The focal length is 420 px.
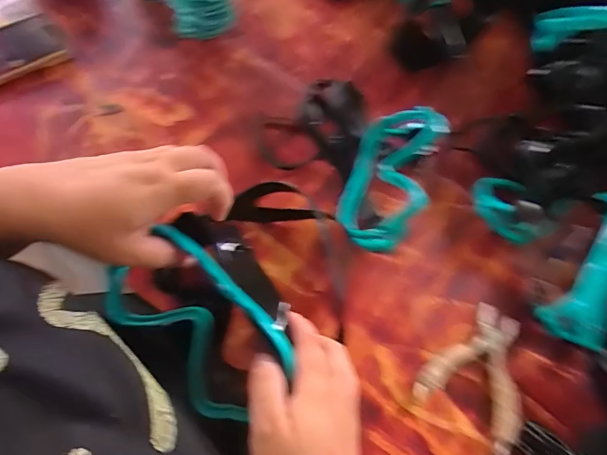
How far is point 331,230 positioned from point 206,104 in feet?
0.692

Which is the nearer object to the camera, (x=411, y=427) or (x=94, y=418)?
(x=94, y=418)

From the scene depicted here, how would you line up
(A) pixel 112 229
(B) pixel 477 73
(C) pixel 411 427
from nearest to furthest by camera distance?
1. (A) pixel 112 229
2. (C) pixel 411 427
3. (B) pixel 477 73

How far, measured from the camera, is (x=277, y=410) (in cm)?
26.8

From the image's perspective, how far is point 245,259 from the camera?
38.2cm

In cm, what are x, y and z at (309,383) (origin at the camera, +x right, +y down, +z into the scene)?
(0.4, 10.6, 28.8)

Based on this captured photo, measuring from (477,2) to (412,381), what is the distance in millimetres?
524

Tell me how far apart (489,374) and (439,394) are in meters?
0.054

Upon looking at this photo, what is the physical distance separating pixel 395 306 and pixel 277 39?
0.370m

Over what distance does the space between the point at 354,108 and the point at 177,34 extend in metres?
0.237

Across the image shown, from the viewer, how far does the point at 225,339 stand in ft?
1.258

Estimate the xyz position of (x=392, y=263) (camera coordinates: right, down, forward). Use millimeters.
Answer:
(91, 37, 444)

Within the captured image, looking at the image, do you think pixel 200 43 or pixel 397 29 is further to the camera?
pixel 397 29

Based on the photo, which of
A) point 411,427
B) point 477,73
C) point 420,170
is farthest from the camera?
point 477,73

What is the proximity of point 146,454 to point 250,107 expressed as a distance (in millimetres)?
377

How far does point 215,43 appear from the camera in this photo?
0.524 metres

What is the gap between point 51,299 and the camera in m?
0.244

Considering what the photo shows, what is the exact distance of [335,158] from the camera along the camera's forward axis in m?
0.482

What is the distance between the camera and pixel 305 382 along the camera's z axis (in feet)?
0.947

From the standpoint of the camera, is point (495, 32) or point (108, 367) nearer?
point (108, 367)

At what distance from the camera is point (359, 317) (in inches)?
16.36

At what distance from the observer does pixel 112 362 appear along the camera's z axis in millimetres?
243

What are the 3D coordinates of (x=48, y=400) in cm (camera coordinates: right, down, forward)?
(-13.4, 9.1, 21.1)
